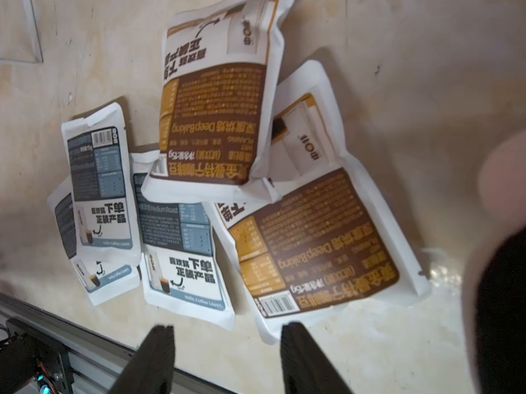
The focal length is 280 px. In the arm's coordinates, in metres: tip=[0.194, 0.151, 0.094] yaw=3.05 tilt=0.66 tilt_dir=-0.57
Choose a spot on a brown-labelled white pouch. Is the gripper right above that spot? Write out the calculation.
Brown-labelled white pouch: pixel (320, 243)
Spot straight below the gripper: (295, 271)
Error right in the picture ≈ 0.012 m
Error up in the picture ≈ 0.016 m
Picture right, in the arm's axes = (cos(yaw), sin(yaw)) = (cos(3.05), sin(3.05)) = (-0.996, 0.091)
Picture up, in the arm's axes = (-sin(yaw), cos(yaw)) = (-0.091, -0.996)
Move = error right × picture right + error up × picture up = 0.012 × (-0.996, 0.091) + 0.016 × (-0.091, -0.996) = (-0.013, -0.015) m
Goal = tip + move = (0.194, 0.151) + (-0.013, -0.015) = (0.181, 0.136) m
Distance to move = √((-0.013)² + (-0.015)²) = 0.01985 m
Lined up (within 0.02 m)? 0.01985 < 0.02, so yes
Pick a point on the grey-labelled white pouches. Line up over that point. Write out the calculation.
Grey-labelled white pouches: pixel (100, 172)
Spot straight below the gripper: (295, 271)
Error right in the picture ≈ -0.175 m
Error up in the picture ≈ 0.033 m
Picture right, in the arm's axes = (cos(yaw), sin(yaw)) = (cos(3.05), sin(3.05)) = (-0.996, 0.091)
Picture up, in the arm's axes = (-sin(yaw), cos(yaw)) = (-0.091, -0.996)
Move = error right × picture right + error up × picture up = -0.175 × (-0.996, 0.091) + 0.033 × (-0.091, -0.996) = (0.171, -0.049) m
Goal = tip + move = (0.194, 0.151) + (0.171, -0.049) = (0.365, 0.102) m
Distance to move = √(0.171² + (-0.049)²) = 0.178 m
Lined up to begin with (within 0.02 m)? 0.178 ≥ 0.02, so no
